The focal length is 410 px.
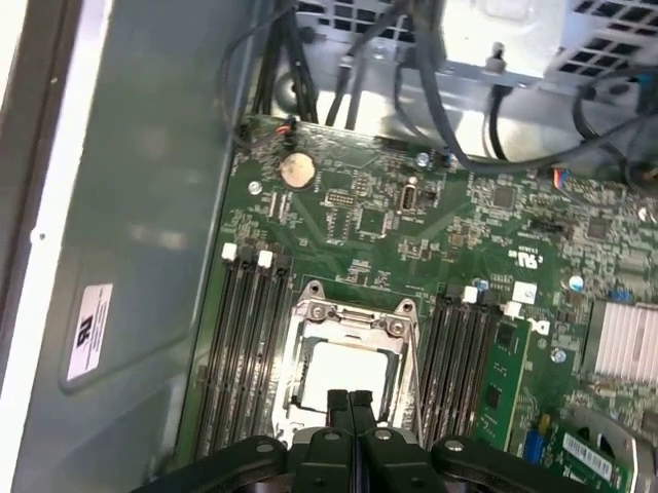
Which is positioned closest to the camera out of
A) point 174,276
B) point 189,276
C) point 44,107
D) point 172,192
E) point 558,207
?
point 44,107

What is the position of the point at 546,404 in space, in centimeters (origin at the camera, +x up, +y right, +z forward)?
(-9.0, 12.9, 23.8)

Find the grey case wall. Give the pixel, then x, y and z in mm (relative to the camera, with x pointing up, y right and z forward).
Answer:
[134,205], at (16, -69, 145)

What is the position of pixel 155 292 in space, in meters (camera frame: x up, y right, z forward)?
(-0.018, -0.075, 0.178)

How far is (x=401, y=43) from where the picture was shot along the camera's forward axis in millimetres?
252

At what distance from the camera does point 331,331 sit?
0.234 metres

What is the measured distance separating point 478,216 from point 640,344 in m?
0.115

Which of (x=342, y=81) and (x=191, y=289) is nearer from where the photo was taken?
(x=191, y=289)

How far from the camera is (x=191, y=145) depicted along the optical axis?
0.607ft

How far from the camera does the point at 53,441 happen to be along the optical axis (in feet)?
0.409

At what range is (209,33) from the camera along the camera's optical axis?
0.179 m

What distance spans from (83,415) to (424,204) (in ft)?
0.636

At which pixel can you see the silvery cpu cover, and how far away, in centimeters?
(355, 313), 23.5 centimeters

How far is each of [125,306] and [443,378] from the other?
17.4 centimetres

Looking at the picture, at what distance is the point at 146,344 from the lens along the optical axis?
0.179 meters

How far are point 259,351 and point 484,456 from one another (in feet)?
0.521

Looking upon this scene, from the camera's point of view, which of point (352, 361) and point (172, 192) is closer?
point (172, 192)

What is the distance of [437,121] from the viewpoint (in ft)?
0.643

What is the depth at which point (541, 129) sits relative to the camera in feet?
0.836
